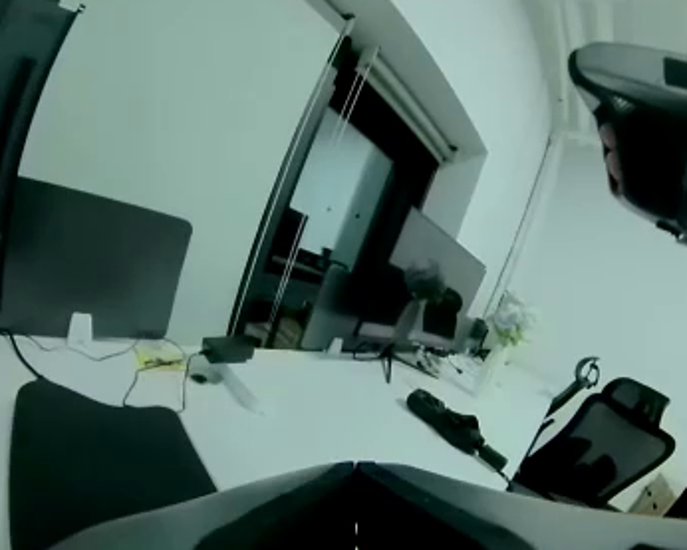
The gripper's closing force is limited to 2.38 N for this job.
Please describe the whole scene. This is a tilted view of an office with a long white desk running below a window with dark frames. Dark panels, cables and a black handheld-looking device are on or around the desk, and a black office chair is at the right. Parts of gripper-like equipment show along the bottom and at the upper right.
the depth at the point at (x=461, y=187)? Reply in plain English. The point at (x=461, y=187) is at a depth of 1.467 m.
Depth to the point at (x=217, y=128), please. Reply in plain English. Looking through the camera, the point at (x=217, y=128) is about 0.705 m away.
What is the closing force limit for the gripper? 2.38 N
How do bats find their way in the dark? Many bats use echolocation, making calls and listening for the echoes.
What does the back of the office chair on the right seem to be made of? Dark mesh in a black frame
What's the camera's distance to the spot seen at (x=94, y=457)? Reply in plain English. The distance from the camera to the spot seen at (x=94, y=457) comes out to 0.239 m.
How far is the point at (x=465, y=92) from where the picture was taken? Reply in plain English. Measured from the camera, the point at (x=465, y=92) is 1.127 m away.
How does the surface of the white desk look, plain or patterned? The desk surface looks plain and smooth, with no clear pattern.
